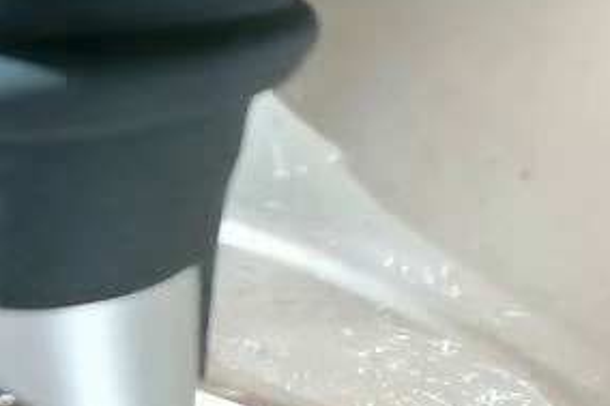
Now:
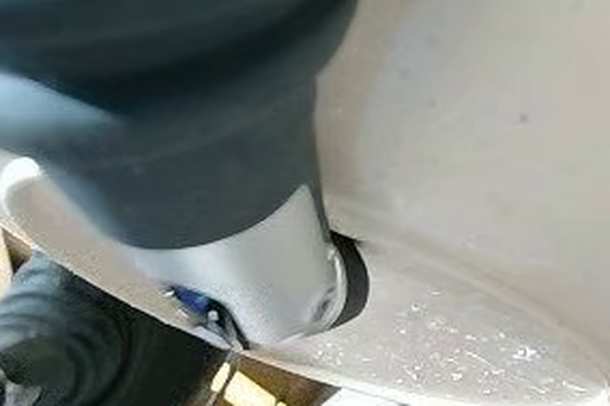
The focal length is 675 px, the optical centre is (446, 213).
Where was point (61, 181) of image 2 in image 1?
moved
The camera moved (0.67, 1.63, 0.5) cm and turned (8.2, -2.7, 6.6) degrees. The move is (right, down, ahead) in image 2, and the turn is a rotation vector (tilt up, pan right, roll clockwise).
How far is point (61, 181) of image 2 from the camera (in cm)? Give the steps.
Same point in image 1: it moved, so can't triangulate
Depth ≈ 6.7 cm
